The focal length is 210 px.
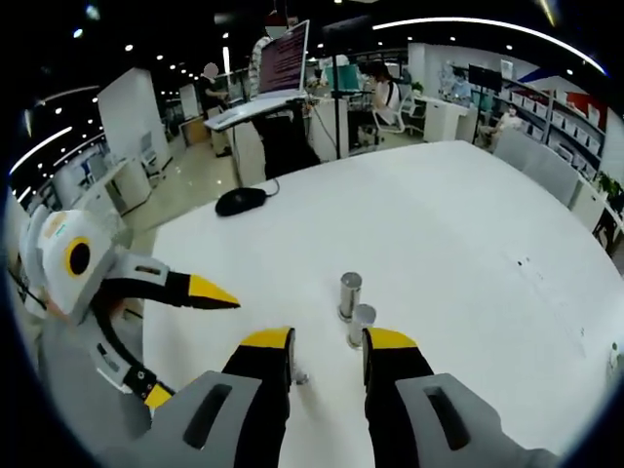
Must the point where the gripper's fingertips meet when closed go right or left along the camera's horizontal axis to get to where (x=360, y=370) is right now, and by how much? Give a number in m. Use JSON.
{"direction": "right", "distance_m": 0.034}

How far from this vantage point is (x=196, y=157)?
3363 mm

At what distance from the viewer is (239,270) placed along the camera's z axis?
28.0 cm

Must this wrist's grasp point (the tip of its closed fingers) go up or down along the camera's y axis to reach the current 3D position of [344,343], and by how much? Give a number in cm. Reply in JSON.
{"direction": "down", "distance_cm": 4.9}

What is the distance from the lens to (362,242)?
30.4cm

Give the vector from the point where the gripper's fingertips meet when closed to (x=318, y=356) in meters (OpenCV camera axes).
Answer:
(-0.008, 0.060, 0.063)

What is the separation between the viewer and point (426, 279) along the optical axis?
244mm

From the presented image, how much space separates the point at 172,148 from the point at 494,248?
562.8 centimetres

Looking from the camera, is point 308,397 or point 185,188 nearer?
point 308,397

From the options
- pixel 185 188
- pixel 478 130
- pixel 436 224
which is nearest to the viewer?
pixel 436 224

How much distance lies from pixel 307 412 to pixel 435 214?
36.5 cm

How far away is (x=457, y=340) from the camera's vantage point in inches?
6.94

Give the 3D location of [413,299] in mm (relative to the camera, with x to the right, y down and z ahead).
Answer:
(111, 75, 226)

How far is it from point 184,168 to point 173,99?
7.247ft

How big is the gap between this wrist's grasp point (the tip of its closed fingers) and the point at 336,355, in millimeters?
86

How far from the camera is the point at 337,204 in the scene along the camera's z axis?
37.9 centimetres

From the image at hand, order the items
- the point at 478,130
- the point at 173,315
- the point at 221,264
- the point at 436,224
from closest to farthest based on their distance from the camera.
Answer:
the point at 173,315 → the point at 221,264 → the point at 436,224 → the point at 478,130

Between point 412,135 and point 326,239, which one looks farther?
point 412,135

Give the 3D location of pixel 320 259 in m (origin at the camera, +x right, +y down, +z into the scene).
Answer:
(-0.003, 0.030, 0.286)

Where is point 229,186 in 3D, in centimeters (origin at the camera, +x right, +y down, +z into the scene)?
(-105.5, -58.7, 214.2)

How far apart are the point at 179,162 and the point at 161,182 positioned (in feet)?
3.054

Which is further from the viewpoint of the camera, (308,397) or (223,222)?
(223,222)

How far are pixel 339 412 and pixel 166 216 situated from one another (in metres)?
2.499

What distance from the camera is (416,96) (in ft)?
8.760

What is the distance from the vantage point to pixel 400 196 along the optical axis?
388mm

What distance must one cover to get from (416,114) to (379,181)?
3.393 meters

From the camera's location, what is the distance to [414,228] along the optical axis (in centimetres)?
31.7
